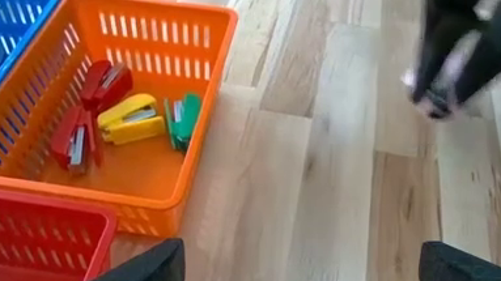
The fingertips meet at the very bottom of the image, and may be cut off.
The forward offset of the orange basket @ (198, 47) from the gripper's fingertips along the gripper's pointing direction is 20.5 centimetres.
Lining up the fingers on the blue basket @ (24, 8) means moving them 17.3 centimetres to the left and 7.7 centimetres up.
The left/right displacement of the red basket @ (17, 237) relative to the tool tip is 13.2 centimetres to the left.
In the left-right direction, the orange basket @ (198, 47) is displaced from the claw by 5.9 centimetres to the left.
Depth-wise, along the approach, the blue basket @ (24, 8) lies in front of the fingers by 20.7 centimetres.
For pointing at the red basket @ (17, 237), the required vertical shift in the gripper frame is down.
